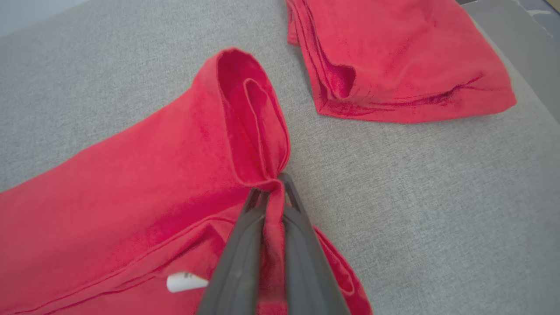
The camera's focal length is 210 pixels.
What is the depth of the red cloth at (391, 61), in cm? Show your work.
Actual span ≈ 13.8 cm
Edges: (305, 61), (501, 61)
Apparent span = 501 - 305 = 196 px
Distance from the camera = focal length * actual span / apparent span = 210 * 13.8 / 196 = 14.8 cm
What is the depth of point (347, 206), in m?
0.144
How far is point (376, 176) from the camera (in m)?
0.148
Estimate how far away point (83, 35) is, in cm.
20.5
